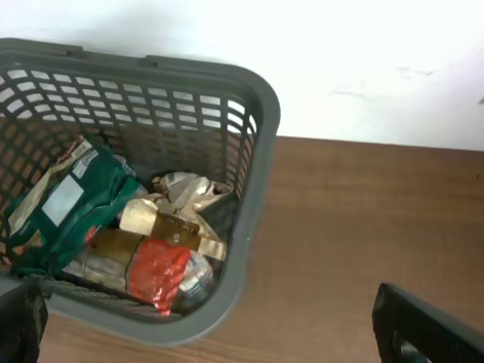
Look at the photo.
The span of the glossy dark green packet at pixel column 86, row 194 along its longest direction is 20.2 centimeters.
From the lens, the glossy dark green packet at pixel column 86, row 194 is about 43.8 centimeters away.
